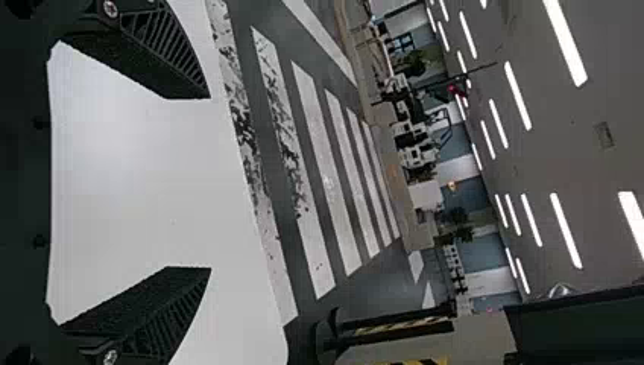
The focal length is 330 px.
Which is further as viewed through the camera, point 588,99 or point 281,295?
point 588,99

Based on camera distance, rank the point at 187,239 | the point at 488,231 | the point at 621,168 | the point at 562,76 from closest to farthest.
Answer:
1. the point at 187,239
2. the point at 621,168
3. the point at 562,76
4. the point at 488,231

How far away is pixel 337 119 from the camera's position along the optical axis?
4512 mm

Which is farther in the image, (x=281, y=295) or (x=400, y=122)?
(x=400, y=122)

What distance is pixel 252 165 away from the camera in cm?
213.4

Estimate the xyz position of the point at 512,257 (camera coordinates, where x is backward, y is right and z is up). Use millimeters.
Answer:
(-11991, 6780, -2806)

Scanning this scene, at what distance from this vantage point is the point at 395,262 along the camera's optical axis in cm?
527.8

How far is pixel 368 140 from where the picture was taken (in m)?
6.039

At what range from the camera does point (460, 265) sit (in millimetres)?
13986

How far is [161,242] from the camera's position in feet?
1.391

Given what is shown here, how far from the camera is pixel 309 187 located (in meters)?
2.891

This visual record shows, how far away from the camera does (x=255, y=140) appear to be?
2.272m

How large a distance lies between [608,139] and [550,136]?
1.761 metres

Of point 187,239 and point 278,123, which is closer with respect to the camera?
point 187,239

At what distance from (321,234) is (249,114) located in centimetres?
117.3

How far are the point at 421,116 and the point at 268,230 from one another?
29.141ft

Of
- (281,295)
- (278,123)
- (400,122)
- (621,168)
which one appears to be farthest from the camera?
(400,122)

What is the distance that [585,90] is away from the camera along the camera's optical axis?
3.435m

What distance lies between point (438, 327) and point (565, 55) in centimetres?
332.2

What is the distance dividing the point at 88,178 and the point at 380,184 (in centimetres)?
572.2

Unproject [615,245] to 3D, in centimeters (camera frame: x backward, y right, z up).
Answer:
(-381.1, 336.4, -75.2)

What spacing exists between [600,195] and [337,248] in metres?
3.192

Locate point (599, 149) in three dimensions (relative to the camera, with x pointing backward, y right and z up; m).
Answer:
(-3.518, 2.927, 0.337)
